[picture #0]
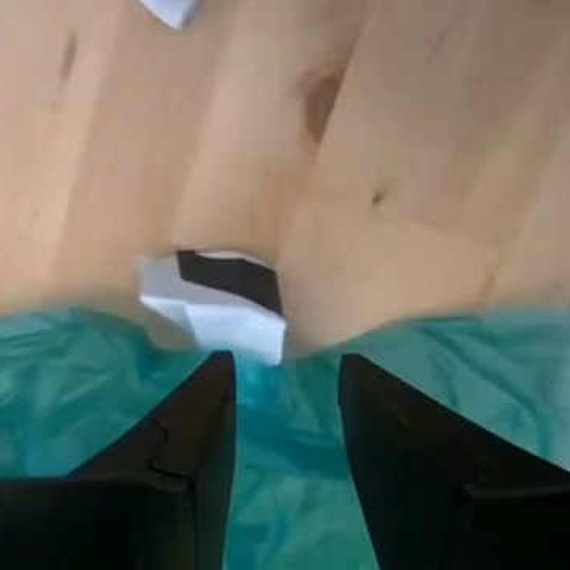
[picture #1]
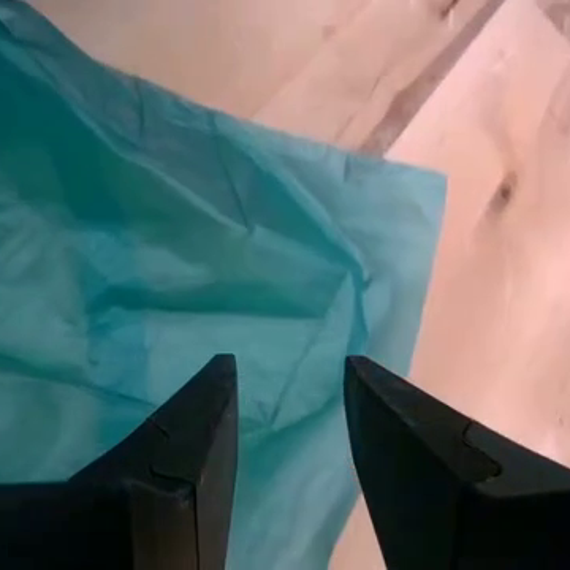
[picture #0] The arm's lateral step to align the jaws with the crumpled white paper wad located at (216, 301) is 2.2 centimeters to the left.
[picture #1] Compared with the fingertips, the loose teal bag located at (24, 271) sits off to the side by 6.8 centimeters to the left.
